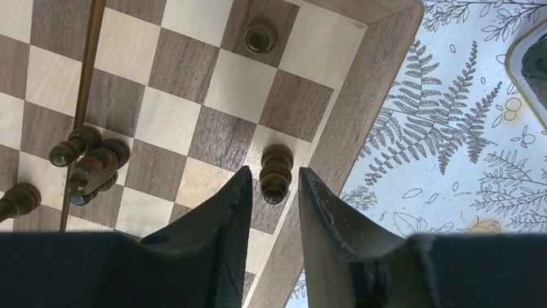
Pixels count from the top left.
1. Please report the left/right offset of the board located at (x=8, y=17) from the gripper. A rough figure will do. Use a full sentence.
The off-center distance of the board located at (x=8, y=17) from the gripper centerline is 0.13 m left.
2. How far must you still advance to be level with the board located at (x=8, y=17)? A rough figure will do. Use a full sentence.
Measured along the approach axis, the fingertips are short of the board located at (x=8, y=17) by 0.07 m.
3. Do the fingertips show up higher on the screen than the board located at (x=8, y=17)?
No.
